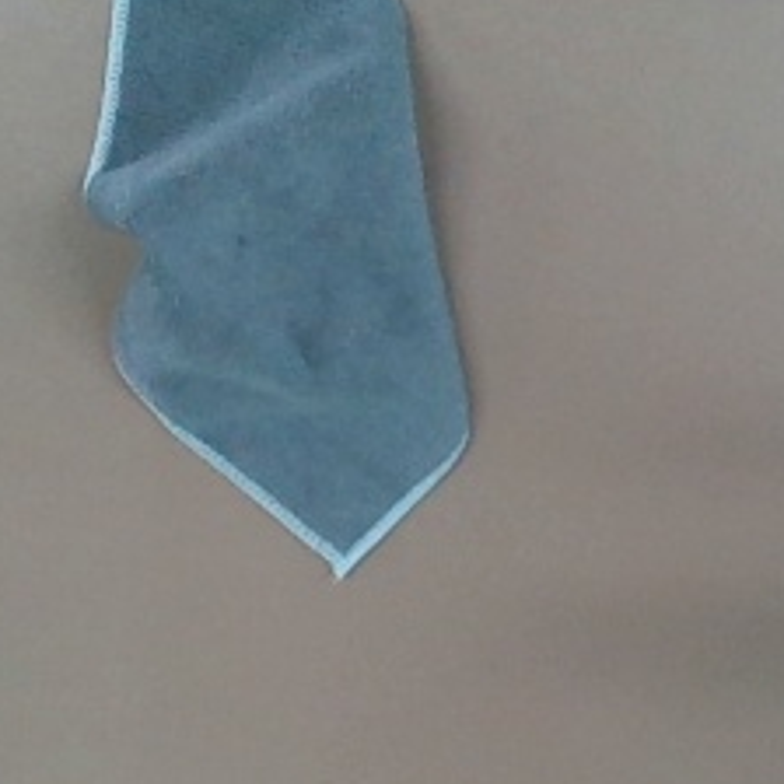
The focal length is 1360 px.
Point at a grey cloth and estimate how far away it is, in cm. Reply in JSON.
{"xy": [288, 323], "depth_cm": 54.5}
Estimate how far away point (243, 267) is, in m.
0.53
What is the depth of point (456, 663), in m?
0.61
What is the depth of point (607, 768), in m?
0.62
